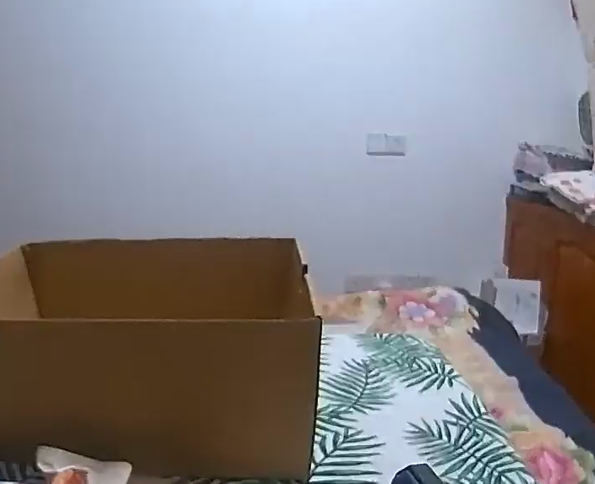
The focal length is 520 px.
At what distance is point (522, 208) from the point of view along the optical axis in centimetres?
213.8

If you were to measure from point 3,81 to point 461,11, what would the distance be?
6.729 ft

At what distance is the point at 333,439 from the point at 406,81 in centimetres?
199.9

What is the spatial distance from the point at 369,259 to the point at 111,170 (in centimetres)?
118.7

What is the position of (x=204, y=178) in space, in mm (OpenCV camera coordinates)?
(-383, -268, 2167)

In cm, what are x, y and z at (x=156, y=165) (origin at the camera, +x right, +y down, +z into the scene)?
(-58.4, -33.2, 213.4)

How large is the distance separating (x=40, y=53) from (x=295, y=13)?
3.623 ft

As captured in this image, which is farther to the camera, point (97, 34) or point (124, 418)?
point (97, 34)

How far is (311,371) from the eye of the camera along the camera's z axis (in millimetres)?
319

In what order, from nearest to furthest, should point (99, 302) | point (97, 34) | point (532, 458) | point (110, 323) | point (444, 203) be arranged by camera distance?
point (110, 323) < point (99, 302) < point (532, 458) < point (97, 34) < point (444, 203)

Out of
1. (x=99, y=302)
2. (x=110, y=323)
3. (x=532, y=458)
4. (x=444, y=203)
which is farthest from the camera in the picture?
(x=444, y=203)

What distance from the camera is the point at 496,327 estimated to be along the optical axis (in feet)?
4.418

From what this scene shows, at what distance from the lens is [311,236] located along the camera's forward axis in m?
2.266

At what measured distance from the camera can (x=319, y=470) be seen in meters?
0.352

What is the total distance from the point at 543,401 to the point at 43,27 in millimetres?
2247

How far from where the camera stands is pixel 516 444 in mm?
813

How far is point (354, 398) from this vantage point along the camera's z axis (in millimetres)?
463

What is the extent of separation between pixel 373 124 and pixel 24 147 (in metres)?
1.520

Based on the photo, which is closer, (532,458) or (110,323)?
(110,323)

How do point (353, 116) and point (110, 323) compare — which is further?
point (353, 116)

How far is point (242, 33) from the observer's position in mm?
2048

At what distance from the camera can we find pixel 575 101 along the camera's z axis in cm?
221.1

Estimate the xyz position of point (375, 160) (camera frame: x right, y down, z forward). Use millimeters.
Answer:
(344, -351, 2216)
